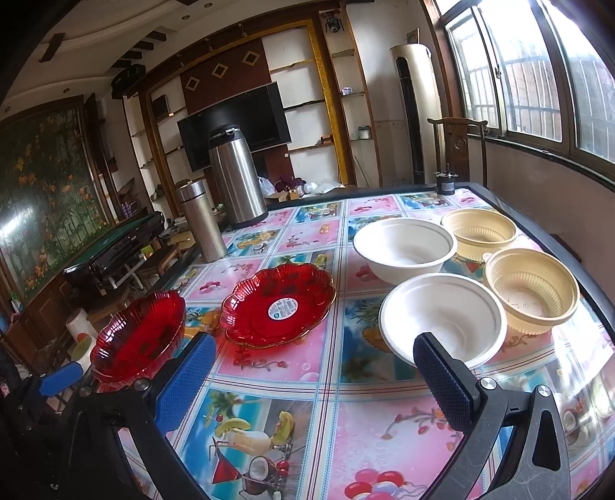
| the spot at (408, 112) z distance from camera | 165.5 cm. |
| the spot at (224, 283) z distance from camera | 42.6 cm. |
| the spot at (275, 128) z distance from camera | 211.3 cm. |
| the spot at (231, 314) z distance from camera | 30.7 cm. |
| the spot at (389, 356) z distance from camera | 22.7 cm. |
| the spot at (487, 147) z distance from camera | 119.9 cm. |
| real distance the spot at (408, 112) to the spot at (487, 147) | 79.1 cm. |
